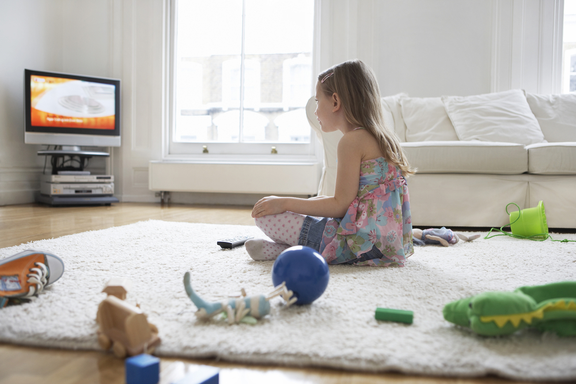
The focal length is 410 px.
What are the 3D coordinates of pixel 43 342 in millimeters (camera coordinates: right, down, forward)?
(-386, 238, 643)

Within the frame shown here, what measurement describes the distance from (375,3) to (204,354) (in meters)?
3.39

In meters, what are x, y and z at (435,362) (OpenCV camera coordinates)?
(0.21, 0.24, 0.56)

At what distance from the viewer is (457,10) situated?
3.24 m

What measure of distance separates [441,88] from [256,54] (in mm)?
1618

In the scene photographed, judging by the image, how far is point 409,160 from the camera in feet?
6.82

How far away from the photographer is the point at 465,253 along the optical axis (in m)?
1.43

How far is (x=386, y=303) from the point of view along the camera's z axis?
2.70 feet

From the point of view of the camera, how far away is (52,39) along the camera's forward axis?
371 cm

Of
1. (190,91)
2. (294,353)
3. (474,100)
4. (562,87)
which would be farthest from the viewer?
(190,91)

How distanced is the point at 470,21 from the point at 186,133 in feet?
8.47

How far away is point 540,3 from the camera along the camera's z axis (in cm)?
311

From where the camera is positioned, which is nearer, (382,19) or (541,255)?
(541,255)

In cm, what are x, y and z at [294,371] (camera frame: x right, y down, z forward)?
(1, 25, 57)

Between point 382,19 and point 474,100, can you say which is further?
point 382,19

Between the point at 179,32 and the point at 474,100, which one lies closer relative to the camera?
the point at 474,100

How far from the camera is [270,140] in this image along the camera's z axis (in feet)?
12.0

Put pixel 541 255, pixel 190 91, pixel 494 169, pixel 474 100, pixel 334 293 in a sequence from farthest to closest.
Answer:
pixel 190 91, pixel 474 100, pixel 494 169, pixel 541 255, pixel 334 293

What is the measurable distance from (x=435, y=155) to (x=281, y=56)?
2023 millimetres

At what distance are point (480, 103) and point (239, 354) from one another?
2.44 metres

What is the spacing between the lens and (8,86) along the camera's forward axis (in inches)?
127

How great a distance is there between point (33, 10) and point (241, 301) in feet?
12.7

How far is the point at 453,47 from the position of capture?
3.25 meters
